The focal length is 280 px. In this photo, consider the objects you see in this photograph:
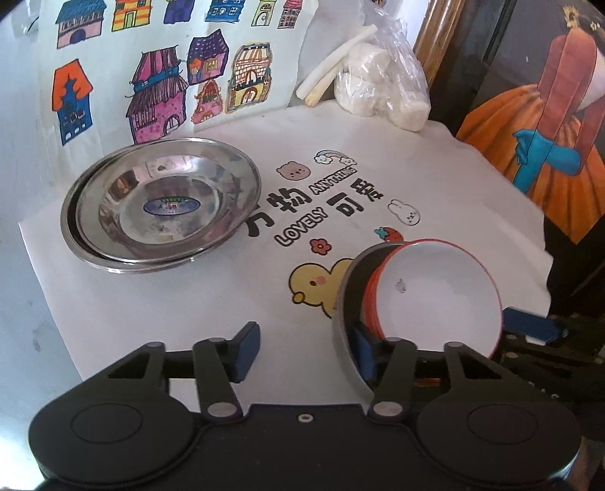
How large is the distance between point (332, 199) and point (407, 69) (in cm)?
33.7

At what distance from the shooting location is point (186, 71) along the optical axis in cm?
24.6

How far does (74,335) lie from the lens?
0.456 feet

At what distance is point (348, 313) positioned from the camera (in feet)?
0.47

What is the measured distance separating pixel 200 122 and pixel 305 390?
1.082 ft

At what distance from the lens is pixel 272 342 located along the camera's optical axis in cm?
17.7

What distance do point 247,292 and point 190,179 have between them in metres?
0.12

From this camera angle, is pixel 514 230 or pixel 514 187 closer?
pixel 514 230

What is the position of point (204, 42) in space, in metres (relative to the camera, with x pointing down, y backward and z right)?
(-0.244, -0.231, -0.113)

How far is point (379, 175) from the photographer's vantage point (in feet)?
1.15

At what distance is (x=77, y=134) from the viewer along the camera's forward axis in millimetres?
187

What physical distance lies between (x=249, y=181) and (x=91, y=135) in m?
0.18

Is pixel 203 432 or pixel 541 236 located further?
pixel 541 236

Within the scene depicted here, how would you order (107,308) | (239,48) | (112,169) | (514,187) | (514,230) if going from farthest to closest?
(514,187), (514,230), (239,48), (112,169), (107,308)

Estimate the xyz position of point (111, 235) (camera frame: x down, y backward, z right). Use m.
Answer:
(-0.019, -0.176, -0.145)

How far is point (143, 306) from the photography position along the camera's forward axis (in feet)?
0.55

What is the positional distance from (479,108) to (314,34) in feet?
2.01

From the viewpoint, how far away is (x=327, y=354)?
0.592 feet

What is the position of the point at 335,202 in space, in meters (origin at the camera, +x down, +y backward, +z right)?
(-0.060, -0.286, 0.031)

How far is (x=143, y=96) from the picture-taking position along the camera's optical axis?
22.5 cm

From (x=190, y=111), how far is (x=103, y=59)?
142 millimetres

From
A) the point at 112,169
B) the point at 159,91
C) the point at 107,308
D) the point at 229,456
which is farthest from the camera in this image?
the point at 159,91

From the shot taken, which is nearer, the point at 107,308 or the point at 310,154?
the point at 107,308
